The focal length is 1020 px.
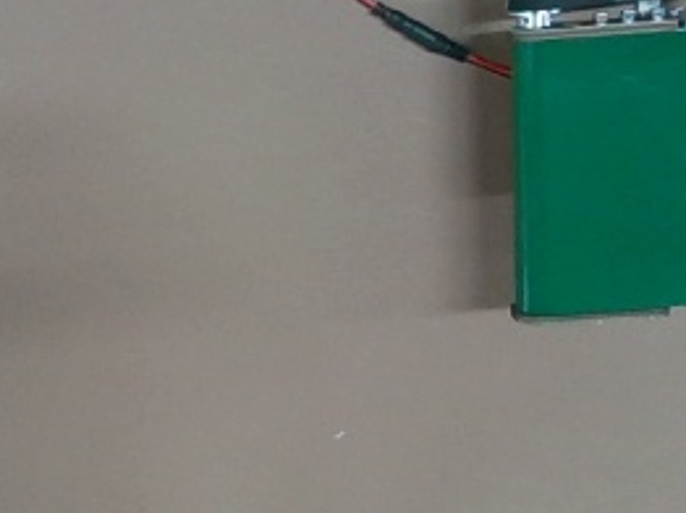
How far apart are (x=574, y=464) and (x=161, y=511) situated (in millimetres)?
267

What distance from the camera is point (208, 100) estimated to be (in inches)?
22.77

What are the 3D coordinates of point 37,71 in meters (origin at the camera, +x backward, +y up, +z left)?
(-0.563, 0.106, 0.176)

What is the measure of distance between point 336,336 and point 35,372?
0.189 m

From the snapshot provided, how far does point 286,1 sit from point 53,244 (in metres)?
0.201

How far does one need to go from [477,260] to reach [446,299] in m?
0.031

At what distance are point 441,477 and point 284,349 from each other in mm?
135

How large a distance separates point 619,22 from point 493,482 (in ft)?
1.005

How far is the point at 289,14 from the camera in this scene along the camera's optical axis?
566mm

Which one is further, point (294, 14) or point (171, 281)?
point (171, 281)

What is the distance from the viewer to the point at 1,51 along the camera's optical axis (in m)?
0.557

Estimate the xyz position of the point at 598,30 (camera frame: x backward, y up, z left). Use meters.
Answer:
(-0.519, 0.114, -0.127)

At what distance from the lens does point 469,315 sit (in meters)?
0.637

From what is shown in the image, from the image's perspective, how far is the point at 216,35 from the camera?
56.6 centimetres

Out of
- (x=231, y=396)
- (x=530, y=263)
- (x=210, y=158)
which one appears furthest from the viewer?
(x=231, y=396)

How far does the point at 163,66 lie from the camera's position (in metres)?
0.570

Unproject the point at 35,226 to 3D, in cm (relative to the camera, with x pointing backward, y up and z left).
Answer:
(-59.3, 1.8, 18.5)

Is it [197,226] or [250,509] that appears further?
[250,509]

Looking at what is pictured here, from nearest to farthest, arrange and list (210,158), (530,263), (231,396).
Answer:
(530,263) < (210,158) < (231,396)

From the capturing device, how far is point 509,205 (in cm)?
61.5

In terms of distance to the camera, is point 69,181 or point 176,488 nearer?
point 69,181

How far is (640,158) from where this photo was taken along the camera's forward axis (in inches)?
21.21

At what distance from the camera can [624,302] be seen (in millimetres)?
562
